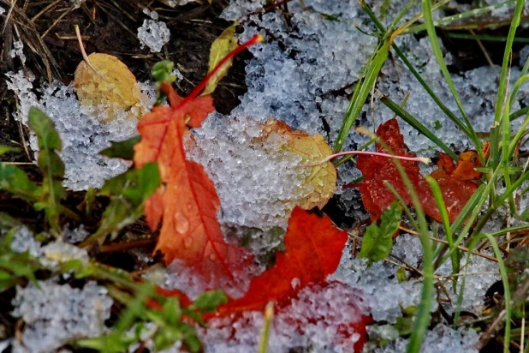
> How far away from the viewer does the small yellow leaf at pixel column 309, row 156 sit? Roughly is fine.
245 mm
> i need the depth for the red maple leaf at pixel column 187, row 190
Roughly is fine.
206 mm
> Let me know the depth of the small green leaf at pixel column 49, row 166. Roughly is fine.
206 mm
